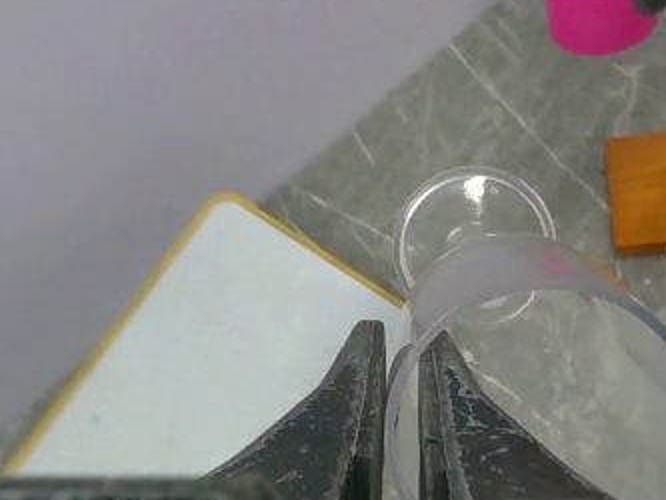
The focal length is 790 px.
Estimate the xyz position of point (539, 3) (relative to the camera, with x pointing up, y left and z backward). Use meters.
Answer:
(0.278, -0.232, -0.859)

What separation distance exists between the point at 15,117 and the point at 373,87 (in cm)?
36.5

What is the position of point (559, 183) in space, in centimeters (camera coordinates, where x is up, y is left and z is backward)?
(6.3, -21.2, -71.8)

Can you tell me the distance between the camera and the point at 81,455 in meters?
0.574

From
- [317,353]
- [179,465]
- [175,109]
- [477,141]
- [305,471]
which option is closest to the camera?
[305,471]

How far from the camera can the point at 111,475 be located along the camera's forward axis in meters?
0.576

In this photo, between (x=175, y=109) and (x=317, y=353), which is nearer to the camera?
(x=317, y=353)

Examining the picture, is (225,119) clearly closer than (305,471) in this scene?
No

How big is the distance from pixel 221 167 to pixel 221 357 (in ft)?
0.734

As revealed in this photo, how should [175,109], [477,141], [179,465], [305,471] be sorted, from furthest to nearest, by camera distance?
[477,141] → [175,109] → [179,465] → [305,471]

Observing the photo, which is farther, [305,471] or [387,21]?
[387,21]

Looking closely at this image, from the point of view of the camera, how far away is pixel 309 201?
80.6cm

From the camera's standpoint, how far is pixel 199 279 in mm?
627

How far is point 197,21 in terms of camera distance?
66.5 cm

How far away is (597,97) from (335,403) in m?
0.728

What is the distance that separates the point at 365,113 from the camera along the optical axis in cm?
84.7

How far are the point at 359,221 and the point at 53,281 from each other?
0.283 m

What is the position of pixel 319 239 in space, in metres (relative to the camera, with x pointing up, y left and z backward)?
(0.011, 0.012, -0.774)

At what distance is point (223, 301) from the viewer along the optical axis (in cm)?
62.6

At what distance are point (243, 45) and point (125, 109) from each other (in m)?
0.119

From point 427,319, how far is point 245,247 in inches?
20.19

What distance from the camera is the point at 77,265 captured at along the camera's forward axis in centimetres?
72.7

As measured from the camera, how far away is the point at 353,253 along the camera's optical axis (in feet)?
2.467
